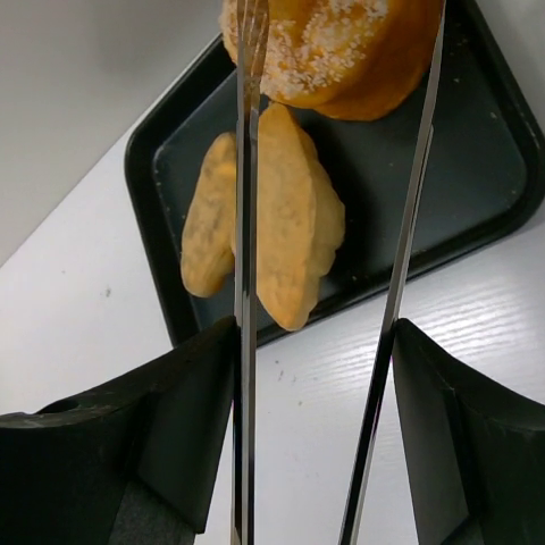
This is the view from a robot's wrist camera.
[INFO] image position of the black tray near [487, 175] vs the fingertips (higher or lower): higher
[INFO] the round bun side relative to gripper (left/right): right
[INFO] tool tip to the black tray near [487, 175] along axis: 0.13 metres
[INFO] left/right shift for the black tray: right by 0.10 metres
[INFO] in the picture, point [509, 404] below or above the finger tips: below
